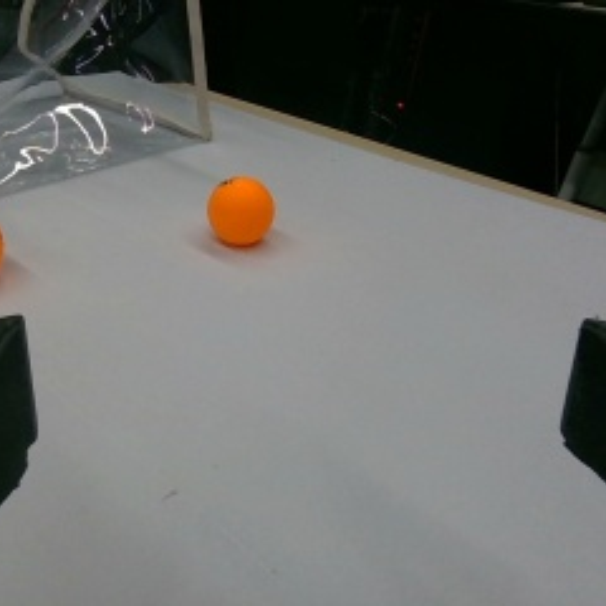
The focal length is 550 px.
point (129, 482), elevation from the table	0.0 cm
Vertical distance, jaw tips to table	9.1 cm
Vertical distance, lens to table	15.8 cm
